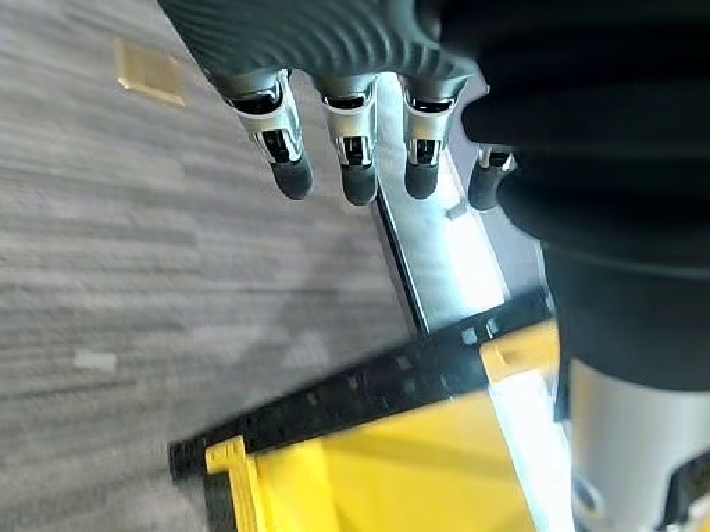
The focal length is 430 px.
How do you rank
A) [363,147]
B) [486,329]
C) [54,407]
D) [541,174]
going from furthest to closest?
[54,407] > [486,329] > [363,147] > [541,174]

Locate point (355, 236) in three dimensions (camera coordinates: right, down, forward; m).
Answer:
(0.001, -0.072, 1.107)

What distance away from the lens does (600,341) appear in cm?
6.0

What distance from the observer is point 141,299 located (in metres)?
0.69

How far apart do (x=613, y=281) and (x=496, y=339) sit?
21.9 cm

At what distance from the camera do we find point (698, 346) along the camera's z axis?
5.1cm

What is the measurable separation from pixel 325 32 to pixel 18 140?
802 mm

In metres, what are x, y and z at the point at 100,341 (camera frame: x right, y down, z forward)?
(-0.355, 0.107, 0.626)

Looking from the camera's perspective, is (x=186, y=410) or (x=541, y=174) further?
(x=186, y=410)

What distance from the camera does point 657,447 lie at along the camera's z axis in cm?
5.8

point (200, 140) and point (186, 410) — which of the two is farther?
point (200, 140)

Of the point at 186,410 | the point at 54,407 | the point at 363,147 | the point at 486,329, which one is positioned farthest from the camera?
the point at 186,410

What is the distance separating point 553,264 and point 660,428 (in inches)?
1.08

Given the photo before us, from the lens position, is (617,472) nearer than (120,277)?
Yes

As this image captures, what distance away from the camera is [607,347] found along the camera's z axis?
0.06m

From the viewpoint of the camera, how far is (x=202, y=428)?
0.65 metres

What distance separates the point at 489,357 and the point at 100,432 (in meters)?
0.54

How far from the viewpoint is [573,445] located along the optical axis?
71 mm

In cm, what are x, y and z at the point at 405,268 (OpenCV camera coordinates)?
(13.6, 0.9, 116.8)

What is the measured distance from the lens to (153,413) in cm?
61.9

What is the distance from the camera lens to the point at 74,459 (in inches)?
21.14

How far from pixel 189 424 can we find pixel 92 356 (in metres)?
0.16

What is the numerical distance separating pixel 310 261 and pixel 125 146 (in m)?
0.39
